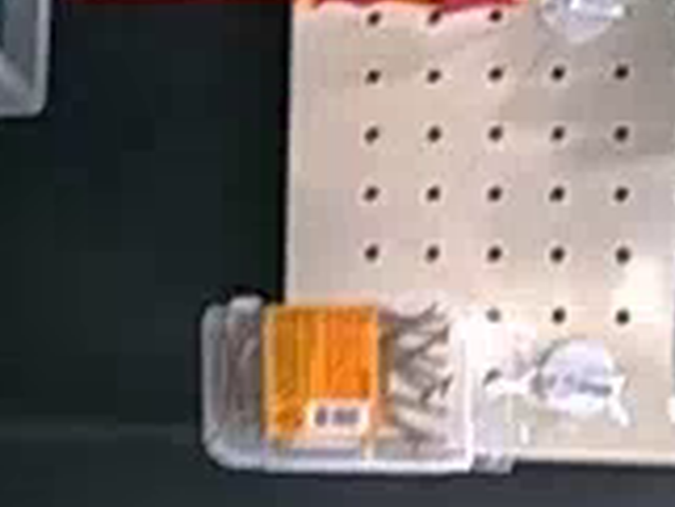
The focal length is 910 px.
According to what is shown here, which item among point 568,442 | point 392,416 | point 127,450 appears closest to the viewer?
point 392,416

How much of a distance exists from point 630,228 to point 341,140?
142 mm

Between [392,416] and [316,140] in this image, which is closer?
[392,416]

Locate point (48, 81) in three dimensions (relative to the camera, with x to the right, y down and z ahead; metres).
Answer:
(-0.163, -0.097, 0.502)

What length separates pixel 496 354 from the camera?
373 mm

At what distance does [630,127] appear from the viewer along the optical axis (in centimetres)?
45.6

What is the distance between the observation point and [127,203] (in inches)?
19.17

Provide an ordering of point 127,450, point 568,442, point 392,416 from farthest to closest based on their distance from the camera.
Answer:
point 127,450 > point 568,442 > point 392,416

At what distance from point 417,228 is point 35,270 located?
0.207 metres

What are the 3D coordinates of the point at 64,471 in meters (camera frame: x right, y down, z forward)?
(-0.147, 0.118, 0.470)

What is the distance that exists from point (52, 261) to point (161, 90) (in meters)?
0.111

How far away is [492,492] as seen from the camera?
0.462 metres

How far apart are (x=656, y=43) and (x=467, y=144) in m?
0.100

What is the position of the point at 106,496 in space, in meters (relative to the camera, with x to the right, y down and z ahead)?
(-0.124, 0.130, 0.468)

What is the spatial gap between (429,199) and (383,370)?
13.2cm

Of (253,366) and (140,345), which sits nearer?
(253,366)

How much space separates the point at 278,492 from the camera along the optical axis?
1.525 feet

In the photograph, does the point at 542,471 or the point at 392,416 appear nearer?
the point at 392,416

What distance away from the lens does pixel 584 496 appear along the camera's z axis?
0.462 m

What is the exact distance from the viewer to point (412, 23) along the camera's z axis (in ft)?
1.517

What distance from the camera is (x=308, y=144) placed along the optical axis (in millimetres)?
453

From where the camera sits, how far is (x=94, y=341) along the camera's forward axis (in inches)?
18.72

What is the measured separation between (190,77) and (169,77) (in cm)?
1.2
